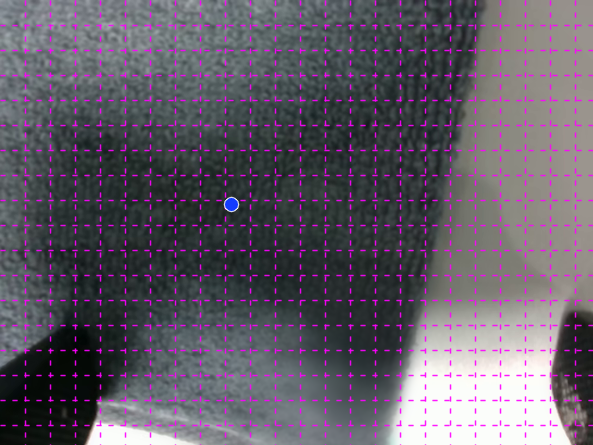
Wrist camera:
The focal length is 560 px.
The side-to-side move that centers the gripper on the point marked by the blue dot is 17 millimeters left.
